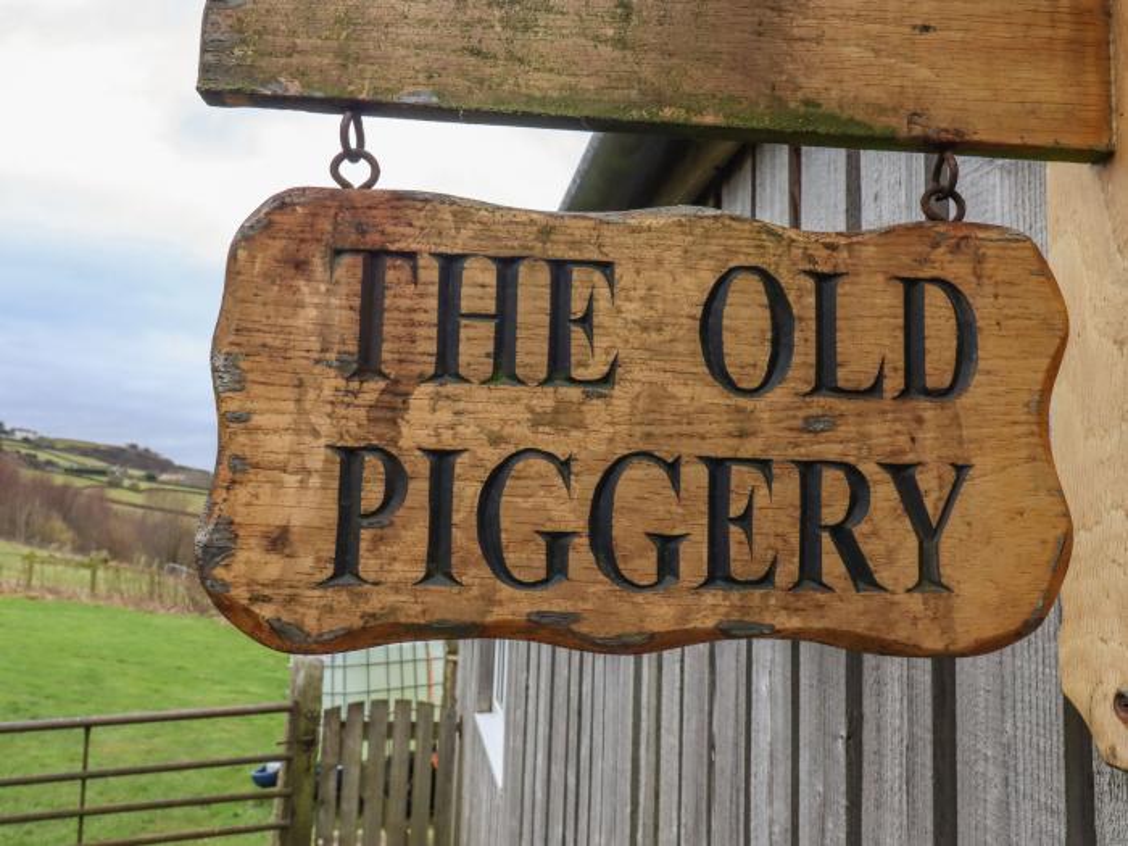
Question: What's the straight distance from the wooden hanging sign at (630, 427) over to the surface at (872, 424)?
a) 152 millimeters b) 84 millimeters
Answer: a) 152 millimeters

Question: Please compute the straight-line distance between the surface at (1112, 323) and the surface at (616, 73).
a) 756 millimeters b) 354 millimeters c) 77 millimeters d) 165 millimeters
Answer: b) 354 millimeters

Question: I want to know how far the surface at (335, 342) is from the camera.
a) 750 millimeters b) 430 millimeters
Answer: a) 750 millimeters

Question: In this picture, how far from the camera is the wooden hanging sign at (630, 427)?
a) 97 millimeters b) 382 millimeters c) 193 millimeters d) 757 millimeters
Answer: d) 757 millimeters

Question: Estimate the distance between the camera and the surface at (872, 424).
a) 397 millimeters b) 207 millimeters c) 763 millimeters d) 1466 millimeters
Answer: c) 763 millimeters

